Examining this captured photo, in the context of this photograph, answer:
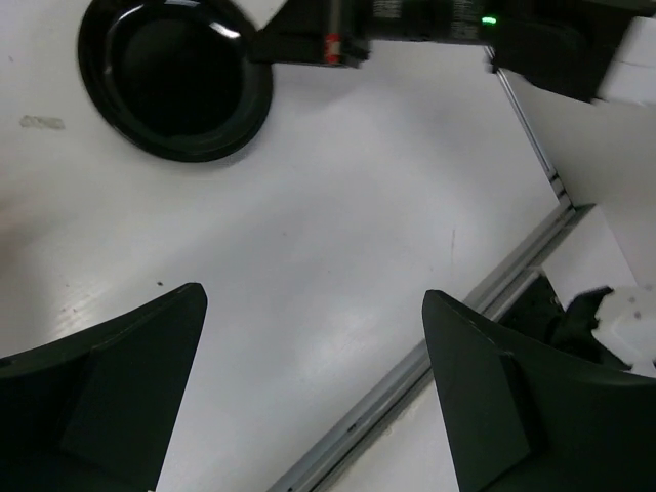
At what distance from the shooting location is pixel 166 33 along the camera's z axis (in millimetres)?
361

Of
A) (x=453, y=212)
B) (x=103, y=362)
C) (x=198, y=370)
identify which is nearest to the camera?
(x=103, y=362)

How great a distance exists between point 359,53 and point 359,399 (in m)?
0.338

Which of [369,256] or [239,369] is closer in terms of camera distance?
[239,369]

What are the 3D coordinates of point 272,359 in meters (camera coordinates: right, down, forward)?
(-0.055, 0.107, 0.395)

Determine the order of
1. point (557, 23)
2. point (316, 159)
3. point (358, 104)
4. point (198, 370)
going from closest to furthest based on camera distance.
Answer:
point (557, 23) → point (198, 370) → point (316, 159) → point (358, 104)

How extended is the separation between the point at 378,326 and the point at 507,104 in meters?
0.399

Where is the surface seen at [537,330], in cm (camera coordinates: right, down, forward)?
(26.2, 10.1, 50.0)

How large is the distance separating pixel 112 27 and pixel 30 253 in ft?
0.655

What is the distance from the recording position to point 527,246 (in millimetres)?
581

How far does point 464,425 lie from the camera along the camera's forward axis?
0.336 feet

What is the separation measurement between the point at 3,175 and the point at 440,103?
48.2cm

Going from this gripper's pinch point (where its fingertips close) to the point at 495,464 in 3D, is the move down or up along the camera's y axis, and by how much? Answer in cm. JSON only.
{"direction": "down", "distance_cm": 2.8}

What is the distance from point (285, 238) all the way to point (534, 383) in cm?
35.9

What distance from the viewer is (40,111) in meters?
0.332

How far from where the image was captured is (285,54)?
1.100ft

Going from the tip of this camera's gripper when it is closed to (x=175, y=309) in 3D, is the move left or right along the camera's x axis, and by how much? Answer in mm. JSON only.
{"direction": "left", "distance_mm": 41}

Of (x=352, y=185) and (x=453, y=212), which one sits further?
(x=453, y=212)

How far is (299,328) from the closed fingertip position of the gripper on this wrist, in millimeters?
271

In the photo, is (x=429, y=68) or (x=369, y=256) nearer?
(x=369, y=256)

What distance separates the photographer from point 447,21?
28.2cm

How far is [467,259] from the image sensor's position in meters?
0.524

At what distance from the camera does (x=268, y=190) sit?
1.356 feet

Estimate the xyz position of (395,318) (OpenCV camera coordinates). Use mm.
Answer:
(77, 79, 464)

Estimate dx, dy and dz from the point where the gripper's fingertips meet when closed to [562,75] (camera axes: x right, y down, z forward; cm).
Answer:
(15.1, -12.4, 9.6)

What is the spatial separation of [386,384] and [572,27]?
36.3 cm

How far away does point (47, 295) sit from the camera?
32.0 cm
